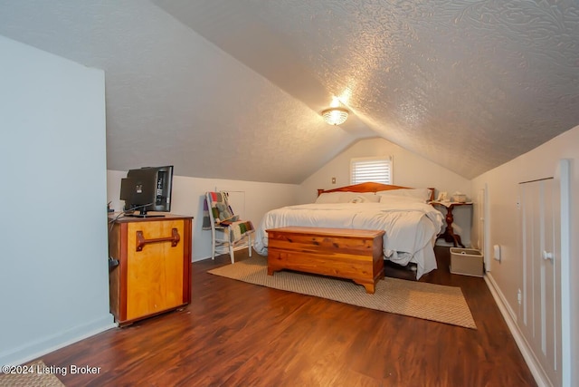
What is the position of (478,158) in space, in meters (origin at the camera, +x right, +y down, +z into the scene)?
(1.75, -0.33, 2.42)

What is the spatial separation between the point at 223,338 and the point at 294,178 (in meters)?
4.30

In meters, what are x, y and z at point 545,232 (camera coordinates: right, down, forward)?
(1.22, 0.19, 1.25)

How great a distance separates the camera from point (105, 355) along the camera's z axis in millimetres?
1539

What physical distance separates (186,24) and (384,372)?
2.54 metres

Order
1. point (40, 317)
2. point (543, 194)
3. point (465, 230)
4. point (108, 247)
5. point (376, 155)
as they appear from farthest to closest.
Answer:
point (376, 155), point (465, 230), point (108, 247), point (40, 317), point (543, 194)

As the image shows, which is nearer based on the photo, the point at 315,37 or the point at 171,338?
the point at 315,37

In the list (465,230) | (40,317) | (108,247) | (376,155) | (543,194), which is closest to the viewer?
(543,194)

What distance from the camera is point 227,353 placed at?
1.55 meters

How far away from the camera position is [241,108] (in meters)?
2.95

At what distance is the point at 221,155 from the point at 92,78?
181 centimetres

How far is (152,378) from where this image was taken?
1339 mm

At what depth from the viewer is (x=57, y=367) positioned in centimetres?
144

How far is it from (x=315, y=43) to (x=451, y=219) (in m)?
4.03

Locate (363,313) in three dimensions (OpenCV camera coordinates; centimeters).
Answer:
(59, 95, 207)

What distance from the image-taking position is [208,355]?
5.03 ft

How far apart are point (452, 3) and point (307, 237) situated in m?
2.31

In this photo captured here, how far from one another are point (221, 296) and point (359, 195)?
11.1 feet

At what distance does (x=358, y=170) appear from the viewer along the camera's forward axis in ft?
18.3

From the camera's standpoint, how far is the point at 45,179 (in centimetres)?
161

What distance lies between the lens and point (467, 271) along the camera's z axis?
9.76ft

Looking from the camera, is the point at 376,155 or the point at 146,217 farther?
the point at 376,155

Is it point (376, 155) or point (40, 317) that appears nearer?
point (40, 317)
